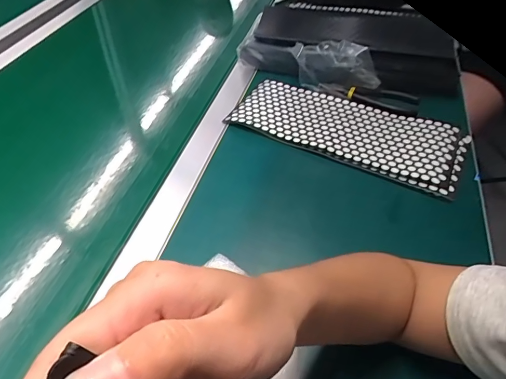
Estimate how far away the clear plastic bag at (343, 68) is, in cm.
65.1
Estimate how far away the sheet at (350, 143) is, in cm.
58.9
